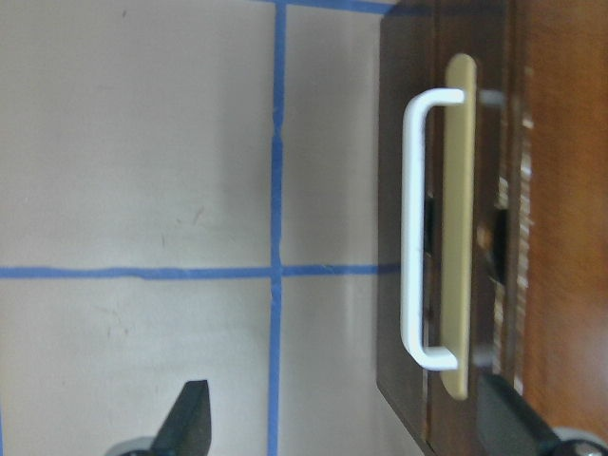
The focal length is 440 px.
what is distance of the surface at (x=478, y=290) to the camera About 25.2 cm
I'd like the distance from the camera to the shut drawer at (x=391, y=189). About 38.0 cm
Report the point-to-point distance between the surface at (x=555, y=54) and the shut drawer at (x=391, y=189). About 17.7 cm
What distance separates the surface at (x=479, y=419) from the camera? About 14.7 cm
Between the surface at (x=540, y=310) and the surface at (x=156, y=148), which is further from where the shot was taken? The surface at (x=156, y=148)
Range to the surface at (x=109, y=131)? About 36.3 cm
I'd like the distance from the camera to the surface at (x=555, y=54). About 22.0 cm
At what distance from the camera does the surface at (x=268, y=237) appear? About 39.7 cm
